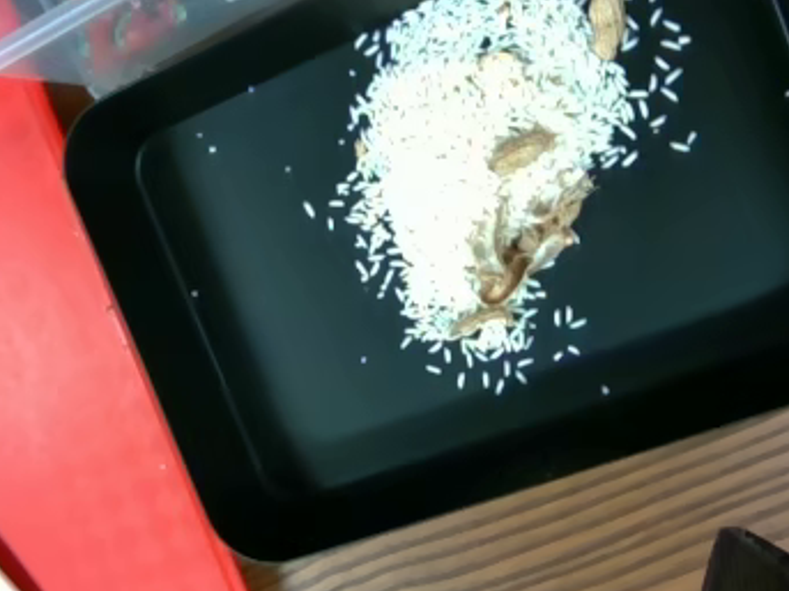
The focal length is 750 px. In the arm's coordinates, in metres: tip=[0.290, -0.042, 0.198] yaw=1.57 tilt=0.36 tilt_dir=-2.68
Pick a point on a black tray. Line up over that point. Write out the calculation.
Black tray: pixel (769, 279)
Spot straight below the gripper: (432, 320)
Offset right in the image ≈ 0.122 m
Offset up in the image ≈ 0.019 m
Image right, in the arm's axes = (cos(yaw), sin(yaw)) = (cos(1.57), sin(1.57)) = (0.001, 1.000)
Image up, in the arm's axes = (-sin(yaw), cos(yaw)) = (-1.000, 0.001)
Move = offset right × image right + offset up × image up = 0.122 × (0.001, 1.000) + 0.019 × (-1.000, 0.001) = (-0.019, 0.122) m
Goal = tip + move = (0.290, -0.042) + (-0.019, 0.122) = (0.271, 0.080) m
Length of the move = √((-0.019)² + 0.122²) = 0.123 m
Lined up before the move (within 0.02 m)? 0.123 ≥ 0.02, so no
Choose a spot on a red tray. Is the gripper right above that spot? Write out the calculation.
Red tray: pixel (1, 348)
Spot straight below the gripper: (432, 320)
Offset right in the image ≈ -0.193 m
Offset up in the image ≈ -0.020 m
Image right, in the arm's axes = (cos(yaw), sin(yaw)) = (cos(1.57), sin(1.57)) = (0.001, 1.000)
Image up, in the arm's axes = (-sin(yaw), cos(yaw)) = (-1.000, 0.001)
Move = offset right × image right + offset up × image up = -0.193 × (0.001, 1.000) + (-0.020) × (-1.000, 0.001) = (0.020, -0.193) m
Goal = tip + move = (0.290, -0.042) + (0.020, -0.193) = (0.310, -0.235) m
Length of the move = √(0.020² + (-0.193)²) = 0.194 m
Lined up (within 0.02 m)? 0.194 ≥ 0.02, so no
